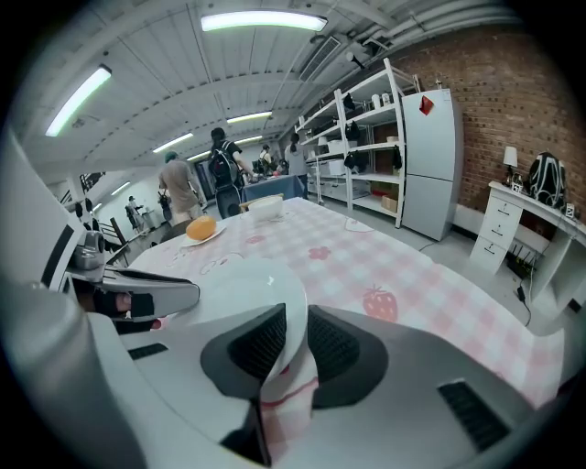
- What distance is the plate seen at (237, 284) from the camera at, in cm? No need to be exact.
- 14 cm
- distance camera point (295, 153)
[cm] No need to be exact.
- 277 cm
- Camera-to-point (339, 138) range, in cm? No need to be exact.
- 250 cm
